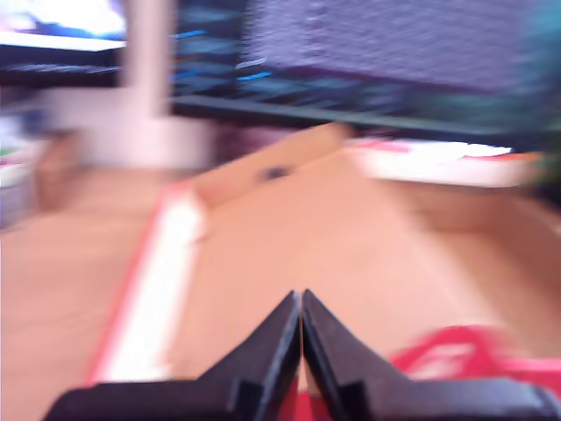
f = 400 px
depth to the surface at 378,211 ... 321 mm.
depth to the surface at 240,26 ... 466 mm.
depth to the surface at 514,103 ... 539 mm.
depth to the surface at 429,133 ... 540 mm.
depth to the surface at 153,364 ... 260 mm.
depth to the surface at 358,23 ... 479 mm.
